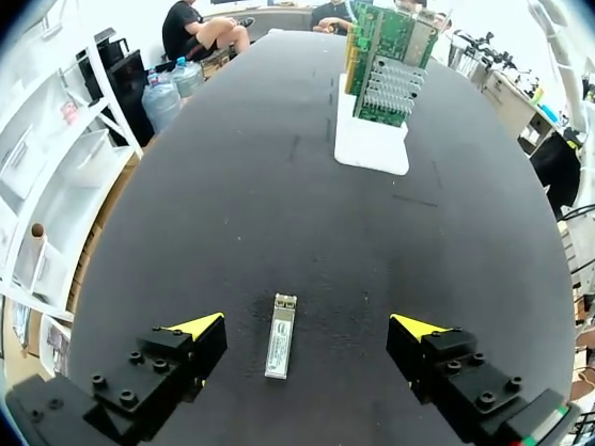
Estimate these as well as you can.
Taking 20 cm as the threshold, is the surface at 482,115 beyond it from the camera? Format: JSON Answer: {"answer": true}
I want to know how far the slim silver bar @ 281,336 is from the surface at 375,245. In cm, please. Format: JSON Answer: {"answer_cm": 10.0}
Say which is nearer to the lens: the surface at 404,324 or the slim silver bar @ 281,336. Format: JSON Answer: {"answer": "surface at 404,324"}
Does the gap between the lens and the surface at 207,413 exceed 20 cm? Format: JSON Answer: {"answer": false}
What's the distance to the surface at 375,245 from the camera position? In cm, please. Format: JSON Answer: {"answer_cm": 17.2}
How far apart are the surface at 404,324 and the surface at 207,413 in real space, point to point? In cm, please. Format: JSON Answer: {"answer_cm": 14.2}
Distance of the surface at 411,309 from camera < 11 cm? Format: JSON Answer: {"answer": false}
